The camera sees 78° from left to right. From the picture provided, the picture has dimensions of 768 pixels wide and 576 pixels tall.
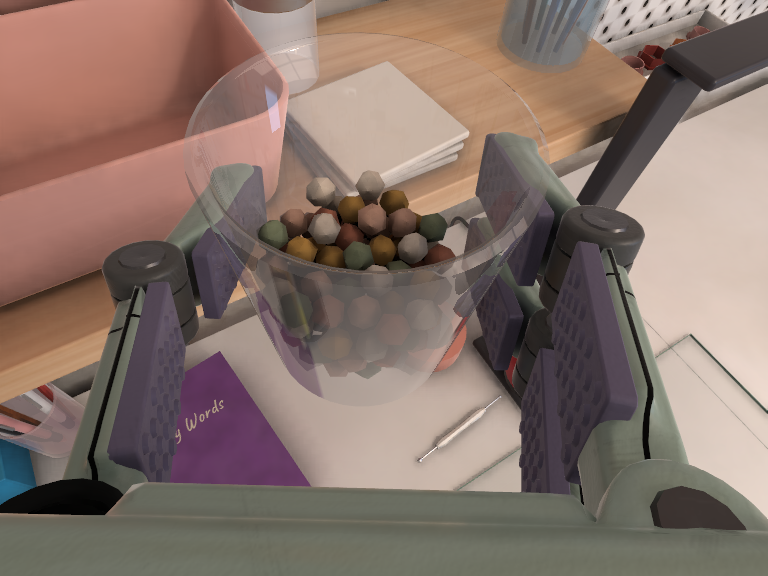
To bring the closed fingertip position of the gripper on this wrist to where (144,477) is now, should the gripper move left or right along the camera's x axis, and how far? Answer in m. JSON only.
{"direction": "left", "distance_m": 0.028}

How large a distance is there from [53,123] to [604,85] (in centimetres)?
40.8

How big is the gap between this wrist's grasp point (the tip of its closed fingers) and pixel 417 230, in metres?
0.02

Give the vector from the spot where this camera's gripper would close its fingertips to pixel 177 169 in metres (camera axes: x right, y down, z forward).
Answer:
(-0.096, -0.041, 0.101)

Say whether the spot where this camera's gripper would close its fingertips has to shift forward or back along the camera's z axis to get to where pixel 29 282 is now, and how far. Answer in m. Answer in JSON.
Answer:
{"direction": "forward", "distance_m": 0.115}

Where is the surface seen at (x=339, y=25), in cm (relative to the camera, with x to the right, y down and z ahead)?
(-3.9, -22.8, 41.3)

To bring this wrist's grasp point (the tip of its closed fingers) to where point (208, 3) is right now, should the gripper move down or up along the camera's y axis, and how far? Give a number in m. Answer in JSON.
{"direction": "up", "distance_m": 0.160}

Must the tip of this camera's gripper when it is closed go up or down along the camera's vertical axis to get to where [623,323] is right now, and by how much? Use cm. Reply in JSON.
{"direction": "down", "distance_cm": 2.2}

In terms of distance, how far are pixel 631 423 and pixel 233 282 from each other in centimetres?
8.9

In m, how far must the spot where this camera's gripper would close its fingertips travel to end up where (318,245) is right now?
0.01

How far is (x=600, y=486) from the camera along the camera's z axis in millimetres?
53

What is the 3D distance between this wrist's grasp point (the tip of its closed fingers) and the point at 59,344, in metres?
0.20

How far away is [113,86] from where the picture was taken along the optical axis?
309 millimetres

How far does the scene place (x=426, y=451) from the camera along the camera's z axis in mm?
580

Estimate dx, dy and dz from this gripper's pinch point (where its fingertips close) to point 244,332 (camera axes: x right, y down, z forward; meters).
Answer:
(-0.186, 0.077, 0.518)

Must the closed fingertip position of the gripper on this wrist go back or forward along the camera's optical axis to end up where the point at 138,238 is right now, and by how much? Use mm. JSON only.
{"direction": "forward", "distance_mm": 130}

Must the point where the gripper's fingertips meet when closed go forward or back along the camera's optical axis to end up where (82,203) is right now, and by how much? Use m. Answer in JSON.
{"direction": "forward", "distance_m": 0.089}

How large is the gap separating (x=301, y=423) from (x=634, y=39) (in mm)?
684

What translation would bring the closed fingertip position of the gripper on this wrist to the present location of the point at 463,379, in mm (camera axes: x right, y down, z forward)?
(110, 139, 502)

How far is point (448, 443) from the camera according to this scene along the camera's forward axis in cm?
58.6
